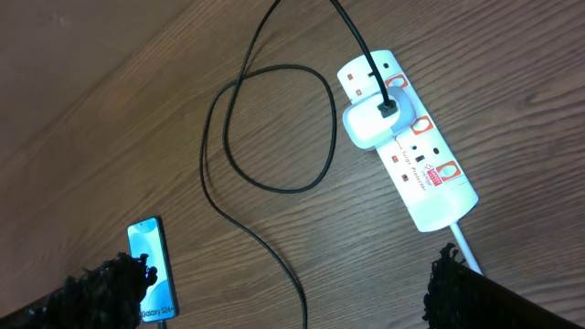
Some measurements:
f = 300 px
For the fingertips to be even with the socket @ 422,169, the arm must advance 20.5 cm.
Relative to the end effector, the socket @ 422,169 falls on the right.
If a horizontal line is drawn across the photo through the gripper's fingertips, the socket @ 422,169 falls above it.
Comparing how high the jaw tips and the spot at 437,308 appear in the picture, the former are higher.
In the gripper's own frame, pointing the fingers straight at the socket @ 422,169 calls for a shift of 13.6 cm right and 6.2 cm down.
